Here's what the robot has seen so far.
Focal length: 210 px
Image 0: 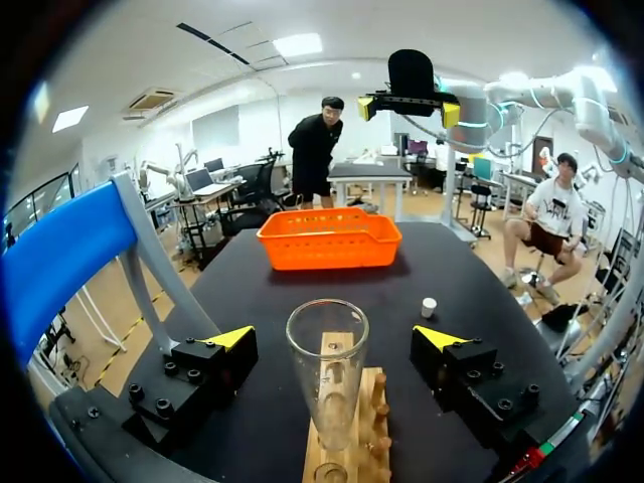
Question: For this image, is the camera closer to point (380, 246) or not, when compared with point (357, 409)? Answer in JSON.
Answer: {"value": false}

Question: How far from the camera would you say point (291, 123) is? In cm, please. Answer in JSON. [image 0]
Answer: {"value_cm": 436.7}

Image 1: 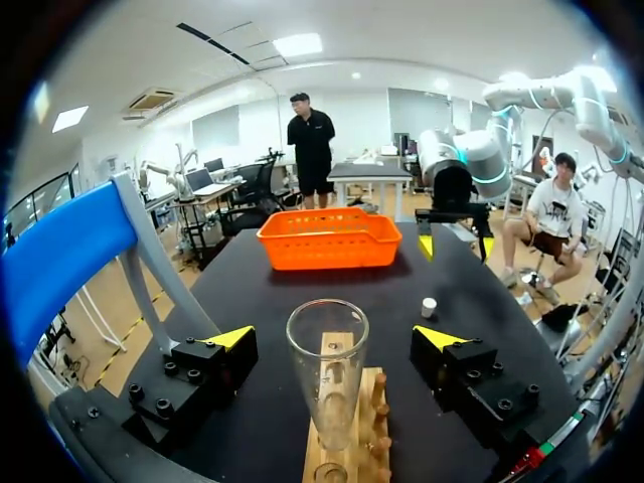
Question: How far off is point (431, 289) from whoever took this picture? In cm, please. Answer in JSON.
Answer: {"value_cm": 36.7}

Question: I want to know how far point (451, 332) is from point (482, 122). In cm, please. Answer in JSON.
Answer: {"value_cm": 642.4}

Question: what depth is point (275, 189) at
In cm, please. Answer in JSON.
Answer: {"value_cm": 385.1}

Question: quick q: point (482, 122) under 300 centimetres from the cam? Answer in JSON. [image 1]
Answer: {"value": false}

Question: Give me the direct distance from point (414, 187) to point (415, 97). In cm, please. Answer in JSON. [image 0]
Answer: {"value_cm": 455.7}

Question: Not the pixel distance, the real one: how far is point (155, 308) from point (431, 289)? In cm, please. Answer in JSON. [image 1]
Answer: {"value_cm": 210.3}

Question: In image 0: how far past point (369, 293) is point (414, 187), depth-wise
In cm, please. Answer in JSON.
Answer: {"value_cm": 393.0}

